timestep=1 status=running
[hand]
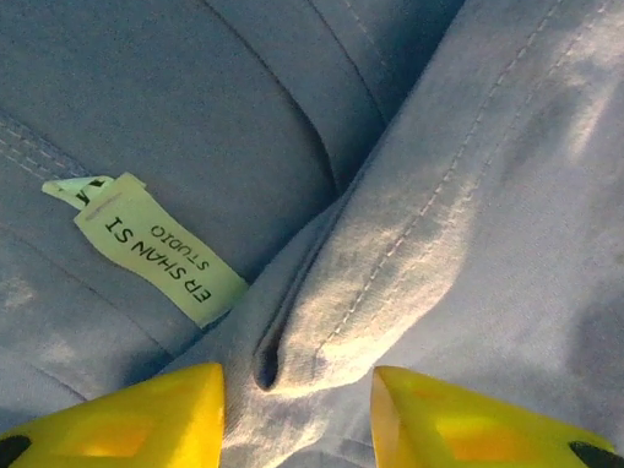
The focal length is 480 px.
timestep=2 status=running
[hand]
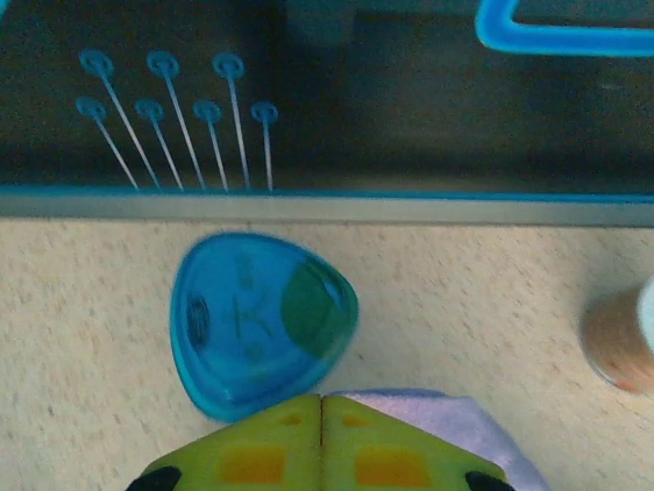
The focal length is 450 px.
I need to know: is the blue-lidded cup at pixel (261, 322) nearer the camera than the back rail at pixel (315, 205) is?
yes
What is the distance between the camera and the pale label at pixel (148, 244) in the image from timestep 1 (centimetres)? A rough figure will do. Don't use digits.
ten centimetres
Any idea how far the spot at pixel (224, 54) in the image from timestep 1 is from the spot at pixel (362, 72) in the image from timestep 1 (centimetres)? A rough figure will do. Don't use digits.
three centimetres
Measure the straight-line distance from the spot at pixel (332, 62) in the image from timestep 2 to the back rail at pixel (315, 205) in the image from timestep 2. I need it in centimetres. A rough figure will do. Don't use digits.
fourteen centimetres
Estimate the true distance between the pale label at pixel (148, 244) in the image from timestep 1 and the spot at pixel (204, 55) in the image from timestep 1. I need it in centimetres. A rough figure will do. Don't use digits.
four centimetres
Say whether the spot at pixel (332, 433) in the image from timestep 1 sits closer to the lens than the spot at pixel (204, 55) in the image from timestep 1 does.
no
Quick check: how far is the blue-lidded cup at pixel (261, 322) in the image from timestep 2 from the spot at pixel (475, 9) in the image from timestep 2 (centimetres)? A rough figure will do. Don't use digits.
nineteen centimetres
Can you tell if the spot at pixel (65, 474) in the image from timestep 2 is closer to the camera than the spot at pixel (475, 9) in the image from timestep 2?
no
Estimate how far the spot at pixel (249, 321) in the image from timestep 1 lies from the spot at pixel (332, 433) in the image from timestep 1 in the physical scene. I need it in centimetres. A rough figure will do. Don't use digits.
five centimetres
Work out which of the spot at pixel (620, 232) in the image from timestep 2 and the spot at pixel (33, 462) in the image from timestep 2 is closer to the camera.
the spot at pixel (33, 462) in the image from timestep 2
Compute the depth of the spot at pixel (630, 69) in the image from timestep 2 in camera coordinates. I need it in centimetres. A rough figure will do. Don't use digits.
twenty-seven centimetres
